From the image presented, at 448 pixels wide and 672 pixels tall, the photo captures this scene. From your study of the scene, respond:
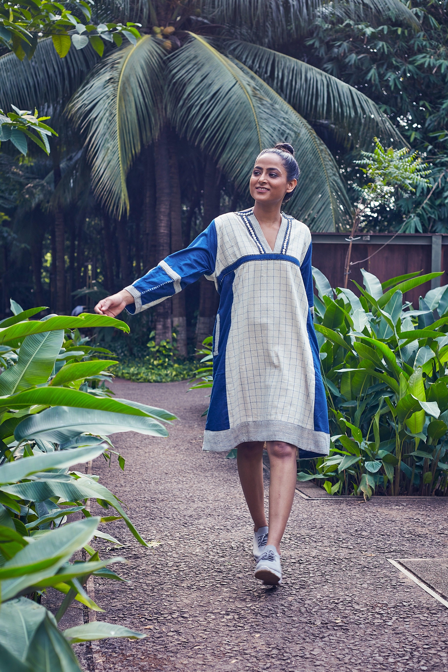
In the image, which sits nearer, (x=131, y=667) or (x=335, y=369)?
(x=131, y=667)

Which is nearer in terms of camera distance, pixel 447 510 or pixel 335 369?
pixel 447 510

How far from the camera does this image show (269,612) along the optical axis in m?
2.00

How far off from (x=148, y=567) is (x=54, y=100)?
11.1 meters

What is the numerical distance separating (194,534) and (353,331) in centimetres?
160

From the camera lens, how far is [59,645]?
38.2 inches

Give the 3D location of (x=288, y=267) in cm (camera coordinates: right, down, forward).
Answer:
(26, -28, 248)

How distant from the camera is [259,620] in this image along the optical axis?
6.35ft

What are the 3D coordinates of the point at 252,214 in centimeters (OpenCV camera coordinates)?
(12, -52, 259)

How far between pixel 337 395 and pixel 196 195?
14.2 meters

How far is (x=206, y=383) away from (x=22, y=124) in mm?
3257

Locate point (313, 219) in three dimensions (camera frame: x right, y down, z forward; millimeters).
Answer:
(1464, -1898, 9867)

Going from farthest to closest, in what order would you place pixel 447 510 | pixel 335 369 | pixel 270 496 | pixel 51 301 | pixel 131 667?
pixel 51 301, pixel 335 369, pixel 447 510, pixel 270 496, pixel 131 667

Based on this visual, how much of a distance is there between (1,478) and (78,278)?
77.0ft

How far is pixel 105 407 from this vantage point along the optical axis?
1313mm

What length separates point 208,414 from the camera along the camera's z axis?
254 cm

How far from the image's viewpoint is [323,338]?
416cm

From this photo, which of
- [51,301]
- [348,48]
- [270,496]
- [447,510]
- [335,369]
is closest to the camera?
[270,496]

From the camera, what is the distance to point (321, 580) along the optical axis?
2.25 metres

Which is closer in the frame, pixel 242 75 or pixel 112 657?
pixel 112 657

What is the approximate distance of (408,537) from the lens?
2.71 m

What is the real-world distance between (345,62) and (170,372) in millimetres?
7093

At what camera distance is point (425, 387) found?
11.3 ft
